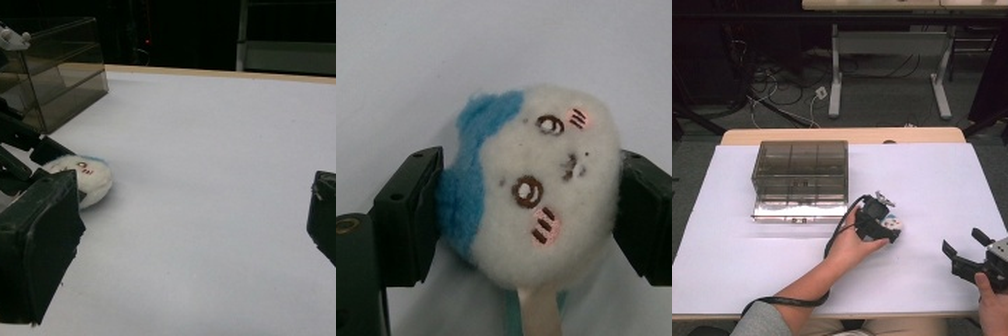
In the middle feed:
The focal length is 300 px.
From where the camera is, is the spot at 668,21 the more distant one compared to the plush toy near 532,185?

Yep.

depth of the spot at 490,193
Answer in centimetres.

7.8

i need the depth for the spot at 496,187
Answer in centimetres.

7.9

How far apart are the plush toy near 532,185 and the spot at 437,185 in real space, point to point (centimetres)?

2.6

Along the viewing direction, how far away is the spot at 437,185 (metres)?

0.084

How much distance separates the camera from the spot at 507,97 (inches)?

3.3

